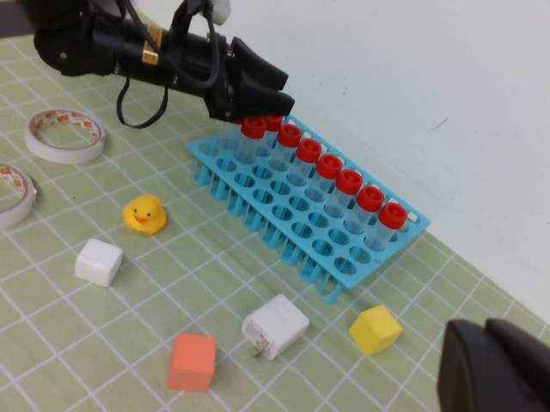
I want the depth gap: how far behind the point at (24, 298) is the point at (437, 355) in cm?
10.6
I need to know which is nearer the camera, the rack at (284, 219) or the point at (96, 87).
rack at (284, 219)
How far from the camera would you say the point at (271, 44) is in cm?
84.0
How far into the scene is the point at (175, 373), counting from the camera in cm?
44.9
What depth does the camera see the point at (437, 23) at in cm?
65.5
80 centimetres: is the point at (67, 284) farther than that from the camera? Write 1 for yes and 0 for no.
0
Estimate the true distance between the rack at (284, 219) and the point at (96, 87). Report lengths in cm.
37.2
